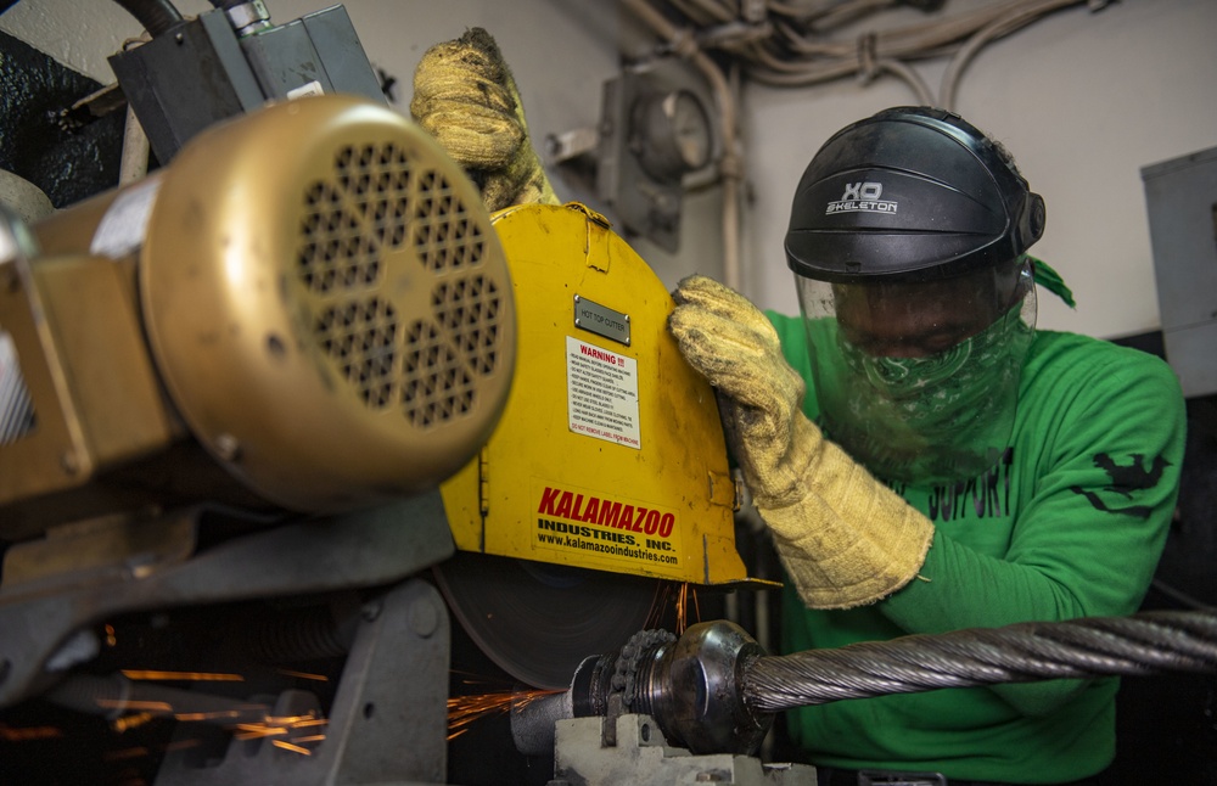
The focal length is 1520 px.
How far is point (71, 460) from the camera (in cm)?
87.1
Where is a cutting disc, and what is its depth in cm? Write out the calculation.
Location: (544, 613)
Opposite edges: (444, 596), (646, 623)
Size in pixels = √((646 − 444)² + (623 − 596)²) = 204 px
Actual size ≈ 16.4 cm
Distance = focal length × actual size / size in pixels = 1520 × 16.4 / 204 = 122.2 cm
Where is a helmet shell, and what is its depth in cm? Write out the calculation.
Location: (909, 202)
Opposite edges: (790, 214), (1038, 195)
Size in pixels = √((1038 − 790)² + (214 − 195)²) = 249 px
Actual size ≈ 23.1 cm
Distance = focal length × actual size / size in pixels = 1520 × 23.1 / 249 = 141.0 cm
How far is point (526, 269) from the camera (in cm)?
120.6
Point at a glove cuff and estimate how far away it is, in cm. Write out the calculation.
Location: (847, 535)
Opposite edges: (758, 501), (912, 579)
Size in pixels = √((912 − 758)² + (579 − 501)²) = 173 px
Actual size ≈ 15.7 cm
Distance = focal length × actual size / size in pixels = 1520 × 15.7 / 173 = 137.9 cm
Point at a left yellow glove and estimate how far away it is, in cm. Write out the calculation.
Location: (797, 459)
Opposite edges: (683, 281), (882, 595)
Size in pixels = √((882 − 683)² + (595 − 281)²) = 372 px
Actual size ≈ 33.7 cm
Distance = focal length × actual size / size in pixels = 1520 × 33.7 / 372 = 137.7 cm
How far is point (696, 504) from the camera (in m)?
1.332
